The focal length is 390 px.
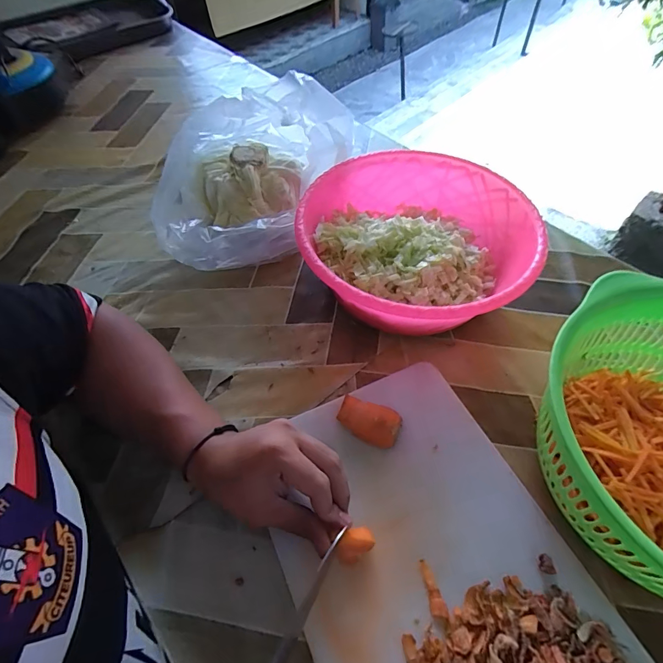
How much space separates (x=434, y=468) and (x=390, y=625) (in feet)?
0.38

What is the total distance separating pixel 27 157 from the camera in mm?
594

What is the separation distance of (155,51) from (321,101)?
643mm

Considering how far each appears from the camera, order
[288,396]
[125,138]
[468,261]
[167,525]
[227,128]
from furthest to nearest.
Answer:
[125,138], [227,128], [468,261], [288,396], [167,525]

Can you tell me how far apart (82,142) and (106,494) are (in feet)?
1.90

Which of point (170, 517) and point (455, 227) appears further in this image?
point (455, 227)

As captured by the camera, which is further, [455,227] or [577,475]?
[455,227]

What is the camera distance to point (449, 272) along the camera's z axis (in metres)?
0.41

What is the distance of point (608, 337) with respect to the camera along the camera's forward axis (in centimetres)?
32.4

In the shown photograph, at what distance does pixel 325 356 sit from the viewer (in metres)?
0.40

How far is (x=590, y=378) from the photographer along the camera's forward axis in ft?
1.11

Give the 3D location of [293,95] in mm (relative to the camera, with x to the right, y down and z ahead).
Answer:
(-42, -262, 432)

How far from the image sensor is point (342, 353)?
40.3cm

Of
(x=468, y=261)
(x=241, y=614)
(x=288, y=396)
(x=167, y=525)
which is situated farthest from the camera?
(x=468, y=261)

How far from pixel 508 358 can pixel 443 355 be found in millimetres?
65

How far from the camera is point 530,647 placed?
0.820ft

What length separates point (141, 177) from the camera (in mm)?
569

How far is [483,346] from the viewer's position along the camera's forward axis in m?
0.40

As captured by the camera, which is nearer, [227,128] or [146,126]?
[227,128]

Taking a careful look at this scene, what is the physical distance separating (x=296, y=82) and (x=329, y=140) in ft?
0.22

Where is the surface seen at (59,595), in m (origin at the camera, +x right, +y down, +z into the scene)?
(-0.129, 0.125, 0.185)

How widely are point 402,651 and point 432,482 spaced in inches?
4.50

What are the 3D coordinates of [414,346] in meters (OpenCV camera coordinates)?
(0.087, 0.015, 0.404)
